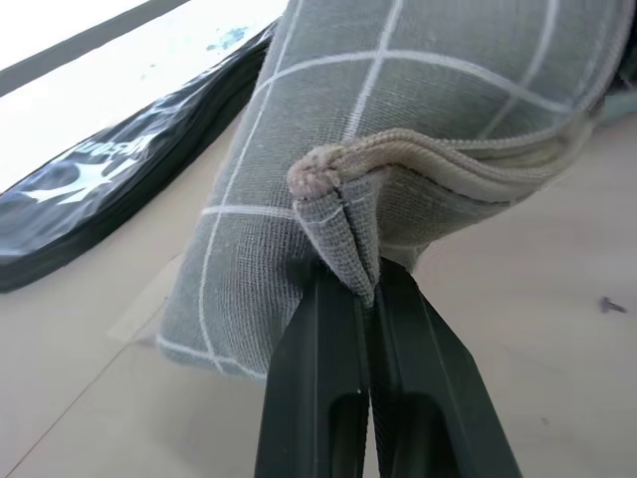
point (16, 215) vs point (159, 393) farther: point (16, 215)
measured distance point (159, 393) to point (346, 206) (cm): 16.4
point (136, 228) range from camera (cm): 32.2
